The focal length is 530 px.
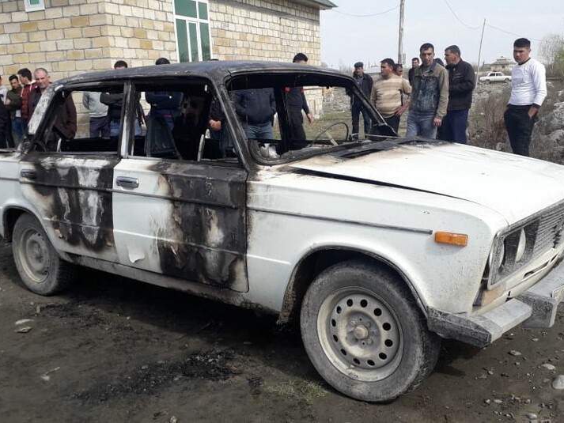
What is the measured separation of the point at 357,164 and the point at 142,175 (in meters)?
1.42

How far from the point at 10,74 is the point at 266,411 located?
1239 cm

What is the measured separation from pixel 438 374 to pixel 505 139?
291 inches

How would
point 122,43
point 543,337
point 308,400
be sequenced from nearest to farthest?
point 308,400 < point 543,337 < point 122,43

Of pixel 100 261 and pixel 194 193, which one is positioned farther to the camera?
pixel 100 261

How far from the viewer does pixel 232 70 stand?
3433mm

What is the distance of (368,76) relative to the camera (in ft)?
37.7

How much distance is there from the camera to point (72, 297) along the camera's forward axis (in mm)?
4661

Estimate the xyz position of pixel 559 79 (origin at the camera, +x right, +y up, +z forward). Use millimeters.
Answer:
(11139, 5300, 21245)

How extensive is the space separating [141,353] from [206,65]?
6.44ft

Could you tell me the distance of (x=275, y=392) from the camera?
3040 millimetres

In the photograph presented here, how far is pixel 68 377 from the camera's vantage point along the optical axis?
3.29 m

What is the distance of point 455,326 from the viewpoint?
2.49 metres

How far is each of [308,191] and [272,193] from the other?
0.23 meters

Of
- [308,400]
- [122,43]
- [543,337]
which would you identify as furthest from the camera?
[122,43]

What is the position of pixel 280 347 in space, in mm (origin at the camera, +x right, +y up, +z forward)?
(-11, -919, 3594)

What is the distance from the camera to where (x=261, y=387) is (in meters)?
3.10

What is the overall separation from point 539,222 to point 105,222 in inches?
110

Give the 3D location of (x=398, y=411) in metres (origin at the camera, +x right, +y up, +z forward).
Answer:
(0.61, -1.06, 2.80)

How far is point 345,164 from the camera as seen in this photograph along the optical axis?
3122 mm

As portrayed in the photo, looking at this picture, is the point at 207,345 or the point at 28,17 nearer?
the point at 207,345

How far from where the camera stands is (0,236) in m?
4.83

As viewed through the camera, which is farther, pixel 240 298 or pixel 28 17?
pixel 28 17
